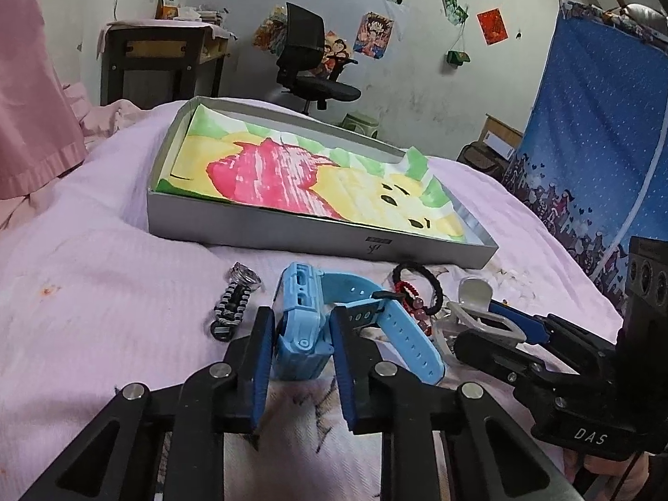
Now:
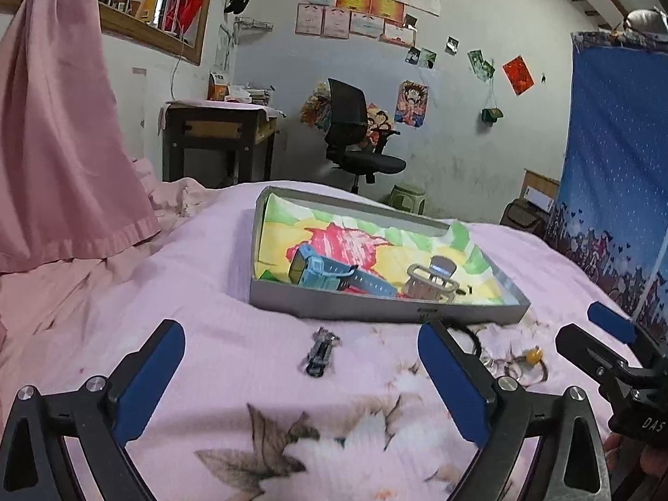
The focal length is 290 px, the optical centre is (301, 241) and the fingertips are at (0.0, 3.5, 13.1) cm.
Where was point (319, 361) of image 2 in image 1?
[229, 316]
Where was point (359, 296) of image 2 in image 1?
[292, 216]
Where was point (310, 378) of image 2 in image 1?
[215, 342]
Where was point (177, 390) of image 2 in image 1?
[42, 364]
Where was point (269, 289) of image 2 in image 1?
[171, 205]
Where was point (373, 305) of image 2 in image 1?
[310, 230]
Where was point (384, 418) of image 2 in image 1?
[314, 407]
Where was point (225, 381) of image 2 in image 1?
[102, 347]
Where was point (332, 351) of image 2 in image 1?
[248, 300]
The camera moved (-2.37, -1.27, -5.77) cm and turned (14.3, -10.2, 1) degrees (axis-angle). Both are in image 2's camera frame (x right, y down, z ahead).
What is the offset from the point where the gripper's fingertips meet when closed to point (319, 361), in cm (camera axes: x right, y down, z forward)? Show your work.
In image 1: (229, 316)
Lens distortion: too large to triangulate
Depth ≈ 18.6 cm
Right of the camera ≈ 1.2 cm
Down from the camera ≈ 8.2 cm
From the fingertips = (right, down, depth) - fingertips = (1.2, 8.2, 18.6) - (0.0, 3.5, 13.1) = (1.2, 4.7, 5.5) cm
Would closing now pinch that exact spot? no
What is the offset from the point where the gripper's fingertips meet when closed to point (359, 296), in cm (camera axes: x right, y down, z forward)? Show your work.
In image 1: (292, 216)
Lens distortion: too large to triangulate
Depth ≈ 23.8 cm
Right of the camera ≈ 4.9 cm
Down from the camera ≈ 4.6 cm
From the fingertips = (right, down, depth) - fingertips = (4.9, 4.6, 23.8) - (0.0, 3.5, 13.1) = (4.9, 1.1, 10.7) cm
Would closing now pinch that exact spot? no
